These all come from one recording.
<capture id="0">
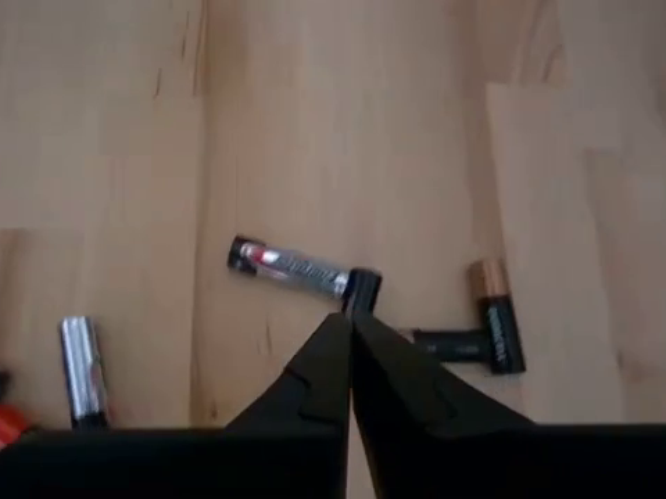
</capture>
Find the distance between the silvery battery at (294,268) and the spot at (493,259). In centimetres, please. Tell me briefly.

Just about 9.1 centimeters.

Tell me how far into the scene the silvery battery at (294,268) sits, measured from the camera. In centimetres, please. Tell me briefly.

18.3 centimeters.

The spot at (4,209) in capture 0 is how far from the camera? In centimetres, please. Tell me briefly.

Roughly 18.1 centimeters.

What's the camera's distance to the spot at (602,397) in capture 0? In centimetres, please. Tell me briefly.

The spot at (602,397) in capture 0 sits about 19.8 centimeters away.

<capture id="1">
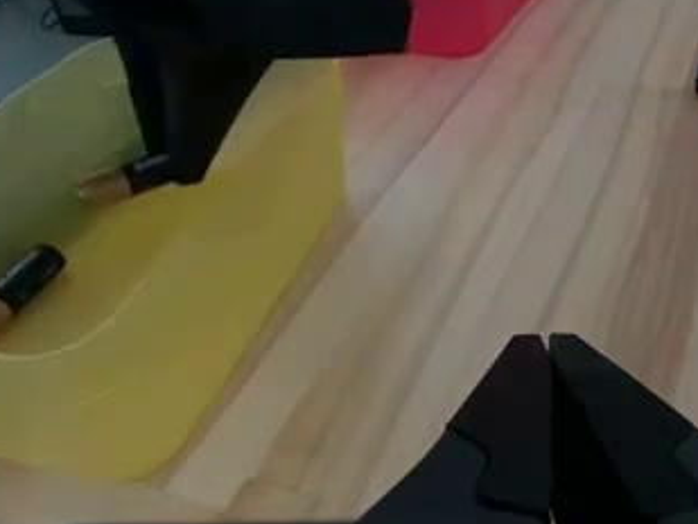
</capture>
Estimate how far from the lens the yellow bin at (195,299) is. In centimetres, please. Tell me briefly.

Roughly 24.3 centimeters from the viewpoint.

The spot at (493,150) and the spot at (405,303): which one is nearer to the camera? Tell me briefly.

Looks like the spot at (405,303).

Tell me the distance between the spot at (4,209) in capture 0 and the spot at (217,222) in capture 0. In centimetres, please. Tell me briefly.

It's about 8.9 centimeters.

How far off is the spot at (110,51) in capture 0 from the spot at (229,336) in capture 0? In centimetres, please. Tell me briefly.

I'd say 14.5 centimeters.

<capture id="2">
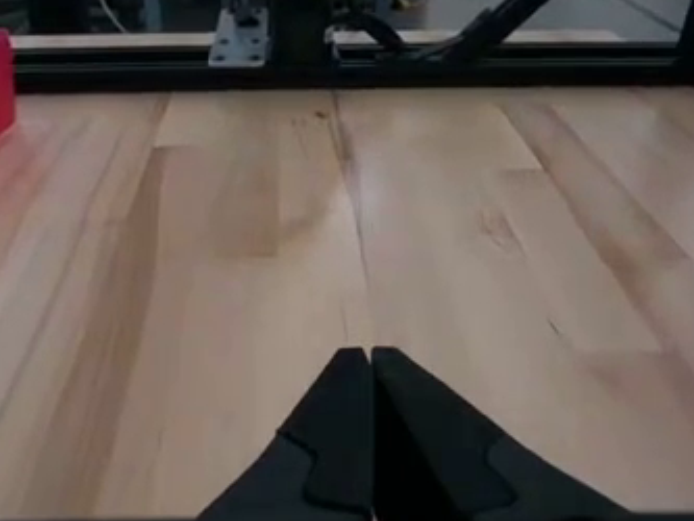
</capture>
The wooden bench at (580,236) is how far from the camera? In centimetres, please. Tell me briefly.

Estimated at 40.3 centimeters.

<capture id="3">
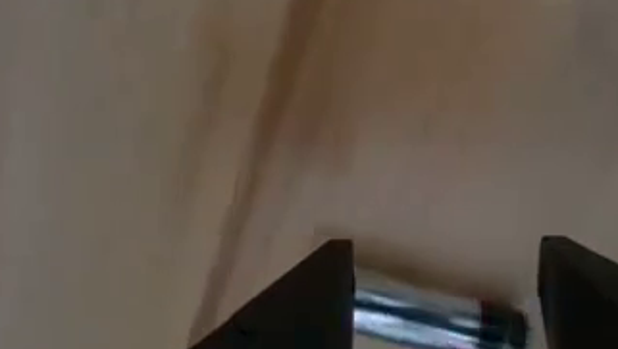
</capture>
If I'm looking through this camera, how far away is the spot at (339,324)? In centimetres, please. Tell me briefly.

I'd estimate 9.0 centimeters.

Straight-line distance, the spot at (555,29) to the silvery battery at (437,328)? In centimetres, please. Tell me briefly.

Close to 6.9 centimeters.

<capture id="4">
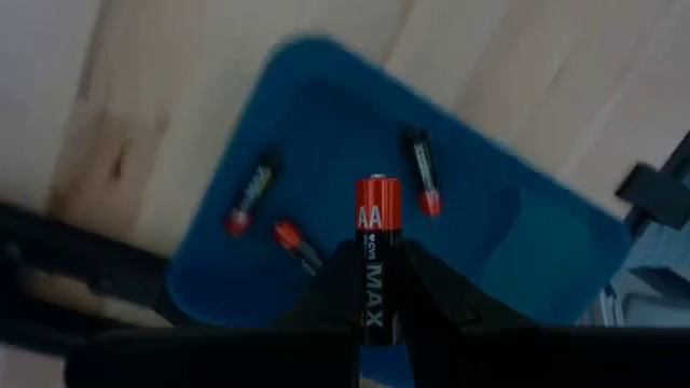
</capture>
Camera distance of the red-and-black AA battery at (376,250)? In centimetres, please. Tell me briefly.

Roughly 9.3 centimeters.

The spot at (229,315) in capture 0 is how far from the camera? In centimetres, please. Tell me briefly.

18.4 centimeters, roughly.

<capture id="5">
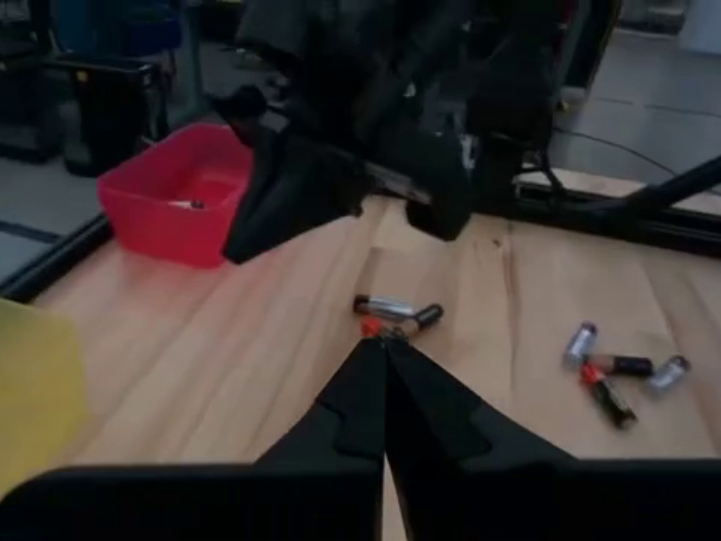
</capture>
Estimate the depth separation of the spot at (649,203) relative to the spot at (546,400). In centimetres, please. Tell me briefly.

18.4 centimeters.

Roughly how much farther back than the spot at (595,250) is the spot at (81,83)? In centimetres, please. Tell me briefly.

Roughly 156.2 centimeters farther from the camera.

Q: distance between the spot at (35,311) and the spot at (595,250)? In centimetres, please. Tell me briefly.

Straight line: 51.9 centimeters.

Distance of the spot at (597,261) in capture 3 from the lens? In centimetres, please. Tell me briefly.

Looks like 8.9 centimeters.

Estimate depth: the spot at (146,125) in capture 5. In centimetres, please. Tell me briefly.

Its depth is about 220.0 centimeters.

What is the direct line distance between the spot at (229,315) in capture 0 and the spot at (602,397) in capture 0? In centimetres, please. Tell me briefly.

They're about 16.4 centimeters apart.

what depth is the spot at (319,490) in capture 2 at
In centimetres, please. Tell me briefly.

The depth is 6.2 centimeters.

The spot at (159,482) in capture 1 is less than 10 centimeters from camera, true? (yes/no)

no

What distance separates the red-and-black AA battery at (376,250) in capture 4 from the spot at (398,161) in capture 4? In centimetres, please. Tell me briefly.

Looks like 12.4 centimeters.

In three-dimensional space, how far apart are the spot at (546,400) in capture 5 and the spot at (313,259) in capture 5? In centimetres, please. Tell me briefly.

It comes to 23.9 centimeters.

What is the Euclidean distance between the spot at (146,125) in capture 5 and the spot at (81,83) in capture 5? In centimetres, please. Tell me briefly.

~31.4 centimeters

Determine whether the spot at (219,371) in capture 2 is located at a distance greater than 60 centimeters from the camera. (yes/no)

no

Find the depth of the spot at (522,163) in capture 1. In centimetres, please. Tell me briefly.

About 34.3 centimeters from the camera.

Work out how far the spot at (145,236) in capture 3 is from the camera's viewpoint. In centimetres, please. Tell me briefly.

13.9 centimeters, roughly.

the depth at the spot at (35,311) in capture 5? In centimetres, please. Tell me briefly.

Roughly 28.3 centimeters.

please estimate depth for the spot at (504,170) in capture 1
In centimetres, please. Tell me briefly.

The camera is 34.2 centimeters from the spot at (504,170) in capture 1.

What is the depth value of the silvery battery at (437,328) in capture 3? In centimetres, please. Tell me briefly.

The camera is 13.7 centimeters from the silvery battery at (437,328) in capture 3.

